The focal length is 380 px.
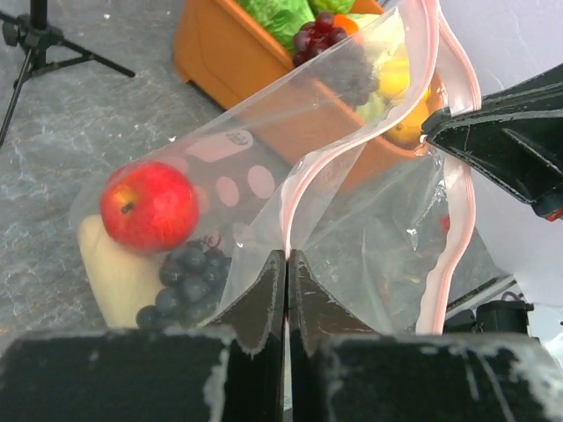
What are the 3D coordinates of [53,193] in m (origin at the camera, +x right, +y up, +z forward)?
(-0.238, 0.018, 0.401)

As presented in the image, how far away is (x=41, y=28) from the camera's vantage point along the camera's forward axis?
386 millimetres

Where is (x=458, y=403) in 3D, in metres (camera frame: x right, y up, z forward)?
(0.014, -0.015, 0.029)

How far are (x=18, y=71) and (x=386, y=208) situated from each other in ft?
1.479

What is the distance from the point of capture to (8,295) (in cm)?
34.9

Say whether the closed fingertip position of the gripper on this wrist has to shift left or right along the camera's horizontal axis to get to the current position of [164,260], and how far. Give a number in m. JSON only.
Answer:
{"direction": "left", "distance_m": 0.100}

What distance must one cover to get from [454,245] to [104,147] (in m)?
0.403

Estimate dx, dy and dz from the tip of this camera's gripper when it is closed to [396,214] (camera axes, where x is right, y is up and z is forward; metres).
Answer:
(0.060, 0.017, 0.055)

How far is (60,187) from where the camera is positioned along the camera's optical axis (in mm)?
408

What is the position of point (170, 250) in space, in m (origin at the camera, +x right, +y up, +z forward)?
(-0.093, -0.033, 0.320)

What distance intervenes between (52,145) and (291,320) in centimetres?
43.1

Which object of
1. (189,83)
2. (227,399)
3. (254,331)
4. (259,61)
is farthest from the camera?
(189,83)

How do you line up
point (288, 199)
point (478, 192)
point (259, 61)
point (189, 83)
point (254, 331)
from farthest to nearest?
point (478, 192) > point (189, 83) > point (259, 61) > point (288, 199) > point (254, 331)

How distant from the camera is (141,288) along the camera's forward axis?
325 mm

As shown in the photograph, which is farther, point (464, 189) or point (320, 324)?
point (464, 189)

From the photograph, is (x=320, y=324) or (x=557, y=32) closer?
(x=320, y=324)

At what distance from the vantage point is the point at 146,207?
323mm

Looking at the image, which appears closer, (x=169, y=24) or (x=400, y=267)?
(x=400, y=267)

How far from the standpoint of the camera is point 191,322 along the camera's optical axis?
11.95 inches

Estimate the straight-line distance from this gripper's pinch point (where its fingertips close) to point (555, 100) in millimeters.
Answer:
146

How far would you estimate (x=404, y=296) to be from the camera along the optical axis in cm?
19.5

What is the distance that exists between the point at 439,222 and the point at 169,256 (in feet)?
0.710

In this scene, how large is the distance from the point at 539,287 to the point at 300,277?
840 mm

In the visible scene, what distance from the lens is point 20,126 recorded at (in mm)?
412

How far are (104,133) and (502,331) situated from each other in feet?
1.852

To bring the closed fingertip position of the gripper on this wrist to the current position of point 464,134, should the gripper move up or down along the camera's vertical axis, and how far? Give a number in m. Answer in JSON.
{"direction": "up", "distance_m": 0.057}

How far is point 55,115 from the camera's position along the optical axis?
436 millimetres
